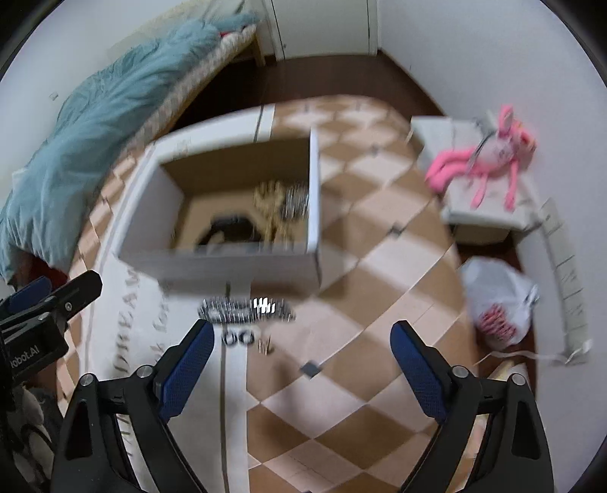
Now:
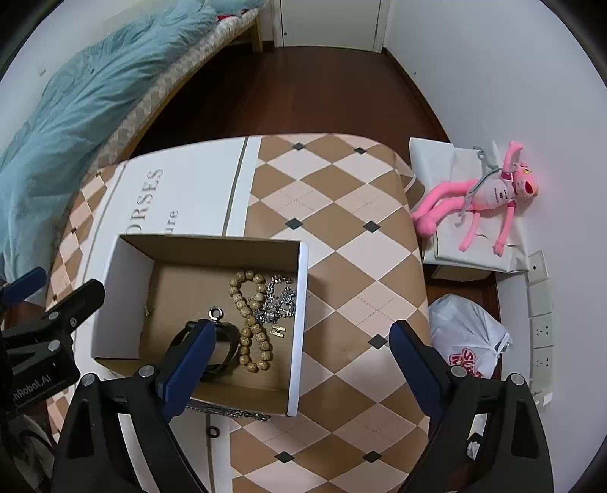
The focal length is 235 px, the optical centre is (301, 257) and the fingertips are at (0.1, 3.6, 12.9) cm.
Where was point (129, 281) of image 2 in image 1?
[160, 201]
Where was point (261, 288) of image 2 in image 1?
[280, 195]
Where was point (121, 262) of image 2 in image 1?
[156, 183]
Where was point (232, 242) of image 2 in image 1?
[250, 149]
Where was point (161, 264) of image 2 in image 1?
[190, 198]
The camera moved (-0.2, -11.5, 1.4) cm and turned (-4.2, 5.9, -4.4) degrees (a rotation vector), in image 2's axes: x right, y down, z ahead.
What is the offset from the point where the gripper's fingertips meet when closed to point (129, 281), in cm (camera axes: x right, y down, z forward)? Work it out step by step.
In image 1: (160, 201)
Lens distortion: too large to triangulate
Estimated depth ≈ 18.8 cm
Right of the camera ≈ -17.3 cm
Down from the camera ≈ 2.4 cm
Offset = (right, down, depth) - fingertips = (-17.3, 2.4, 18.8) - (0.1, 3.6, 12.9) = (-17.4, -1.2, 5.9) cm
Between the fingers? no
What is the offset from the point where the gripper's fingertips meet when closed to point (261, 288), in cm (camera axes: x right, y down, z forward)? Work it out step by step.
In image 1: (280, 195)
Lens distortion: small
Corrected for the turn = (280, 195) rotated by (4.2, -5.9, 4.4) degrees = (260, 173)
Shift in y = 173 - 288 = -115 px
Pixels from centre = 173 - 257 = -84 px
Depth = (focal length * move down - pixels from centre * move ahead) / shift = (235 * (-11.5) - (-84) * 1.4) / (-115) = (-2702.5 - (-117.6)) / (-115) = -2584.9 / (-115) = 22.5 cm
Right of the camera = (x - centre x) * depth / focal length = (261 - 301) * 22.5 / 235 = -3.8 cm
Down from the camera = (y - centre y) * depth / focal length = (288 - 257) * 22.5 / 235 = 3.0 cm
Offset = (right, down, depth) - fingertips = (-3.8, 3.0, 22.5) - (0.1, 3.6, 12.9) = (-3.9, -0.6, 9.6) cm
Between the fingers? no
